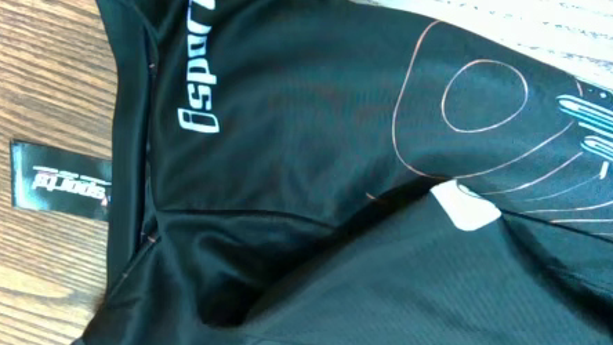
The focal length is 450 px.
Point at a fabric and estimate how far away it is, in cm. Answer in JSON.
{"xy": [410, 210], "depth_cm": 16.9}
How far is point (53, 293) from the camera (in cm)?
22.3
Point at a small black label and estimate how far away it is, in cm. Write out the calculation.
Pixel: (61, 178)
Edge pixels: (11, 173), (110, 188)
Apparent span = sqrt((110 - 11)^2 + (188 - 173)^2) = 100 px
Actual span ≈ 4.4 cm
Depth = focal length * actual span / apparent span = 450 * 4.4 / 100 = 19.8 cm
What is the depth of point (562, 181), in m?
0.159
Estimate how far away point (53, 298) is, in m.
0.225
